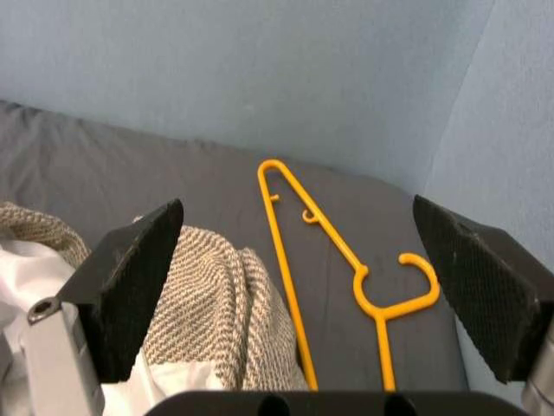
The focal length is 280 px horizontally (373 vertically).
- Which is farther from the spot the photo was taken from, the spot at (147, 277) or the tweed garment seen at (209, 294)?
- The tweed garment seen at (209, 294)
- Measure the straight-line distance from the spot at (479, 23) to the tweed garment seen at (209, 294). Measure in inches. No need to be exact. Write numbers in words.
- Seventeen inches
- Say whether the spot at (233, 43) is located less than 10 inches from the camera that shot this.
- No
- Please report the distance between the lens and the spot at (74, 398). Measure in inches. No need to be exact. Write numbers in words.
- Two inches
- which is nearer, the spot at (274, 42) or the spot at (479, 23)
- The spot at (479, 23)
